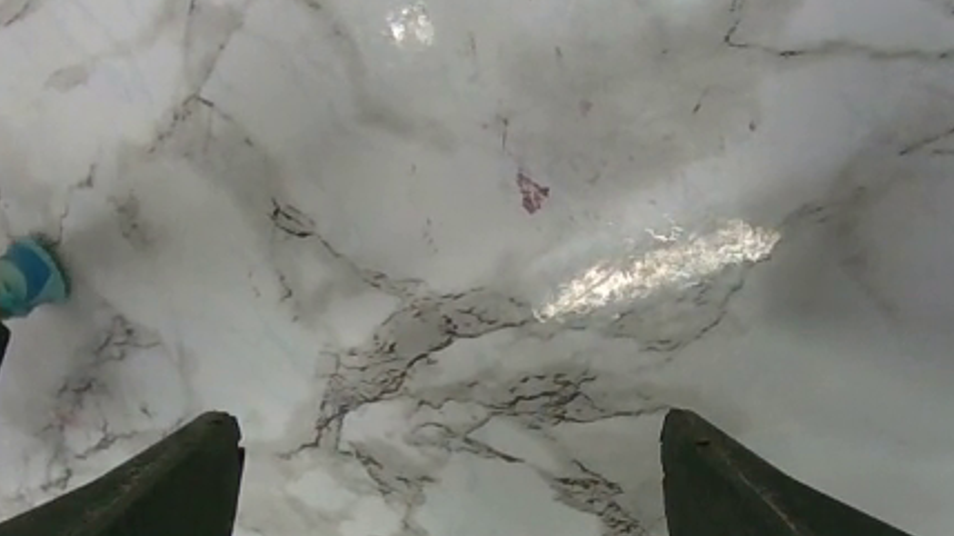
| the small yellow-haired figurine @ [25, 281] z distance from camera | 26.4 cm |
| side offset the small yellow-haired figurine @ [25, 281] | left by 13.3 cm |
